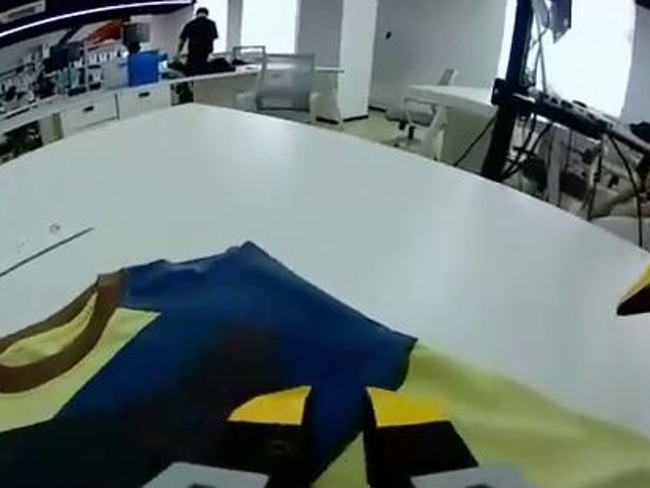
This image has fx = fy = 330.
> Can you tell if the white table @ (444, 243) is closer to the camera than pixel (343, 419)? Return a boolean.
false
